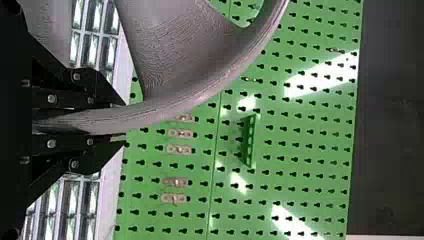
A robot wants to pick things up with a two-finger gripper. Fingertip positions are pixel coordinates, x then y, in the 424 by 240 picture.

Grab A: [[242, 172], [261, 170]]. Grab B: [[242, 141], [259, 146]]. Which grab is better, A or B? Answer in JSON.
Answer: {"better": "B", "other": "slips"}

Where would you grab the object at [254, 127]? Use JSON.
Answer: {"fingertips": [[242, 133], [261, 143]]}

